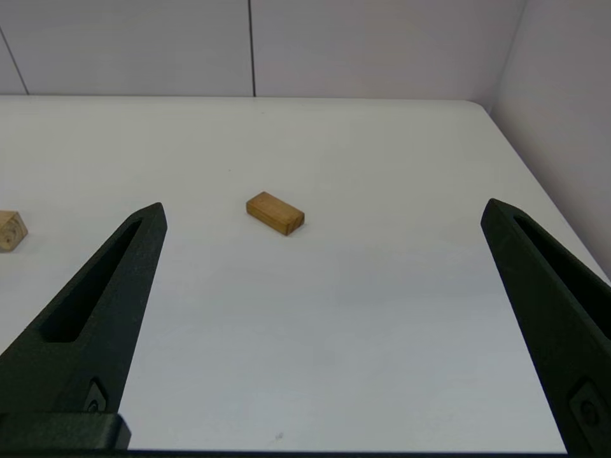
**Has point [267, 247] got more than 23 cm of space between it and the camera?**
Yes

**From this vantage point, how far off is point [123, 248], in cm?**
10.0 cm

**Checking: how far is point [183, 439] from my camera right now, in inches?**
10.1 in

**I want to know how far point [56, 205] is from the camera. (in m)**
0.446 m

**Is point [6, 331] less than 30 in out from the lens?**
Yes

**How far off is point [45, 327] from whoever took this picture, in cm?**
7.6 cm

